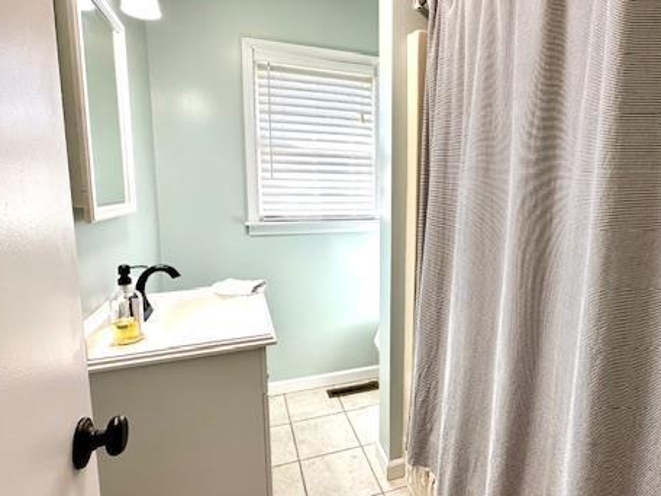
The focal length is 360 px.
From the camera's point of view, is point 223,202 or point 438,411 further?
point 223,202

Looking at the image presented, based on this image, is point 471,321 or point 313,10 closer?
point 471,321

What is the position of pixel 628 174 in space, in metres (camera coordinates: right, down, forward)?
(0.52, -0.13, 0.56)

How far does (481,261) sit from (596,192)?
42 centimetres

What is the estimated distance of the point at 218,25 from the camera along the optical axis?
1.97 meters

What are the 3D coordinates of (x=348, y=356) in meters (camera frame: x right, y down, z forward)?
(0.15, 0.72, 2.46)

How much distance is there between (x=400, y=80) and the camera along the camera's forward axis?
1.38 meters

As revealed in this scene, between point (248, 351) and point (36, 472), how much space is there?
1.88 ft

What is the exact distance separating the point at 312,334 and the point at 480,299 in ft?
5.02

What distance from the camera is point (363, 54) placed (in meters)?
2.13

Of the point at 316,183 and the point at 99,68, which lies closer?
the point at 99,68

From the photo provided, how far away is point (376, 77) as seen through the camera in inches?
85.2

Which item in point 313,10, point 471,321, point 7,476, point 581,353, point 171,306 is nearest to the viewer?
point 7,476

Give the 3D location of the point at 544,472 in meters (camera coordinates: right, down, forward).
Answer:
(0.50, 0.52, 0.80)

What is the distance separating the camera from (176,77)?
1964 millimetres

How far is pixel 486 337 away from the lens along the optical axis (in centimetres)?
99

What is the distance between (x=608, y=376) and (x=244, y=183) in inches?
75.8

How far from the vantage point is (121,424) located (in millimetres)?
692

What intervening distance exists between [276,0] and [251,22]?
0.19 m

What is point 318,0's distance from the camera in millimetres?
2044

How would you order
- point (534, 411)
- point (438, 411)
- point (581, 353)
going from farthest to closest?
point (438, 411), point (534, 411), point (581, 353)

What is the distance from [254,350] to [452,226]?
28.0 inches

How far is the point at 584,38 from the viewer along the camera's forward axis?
2.14 feet
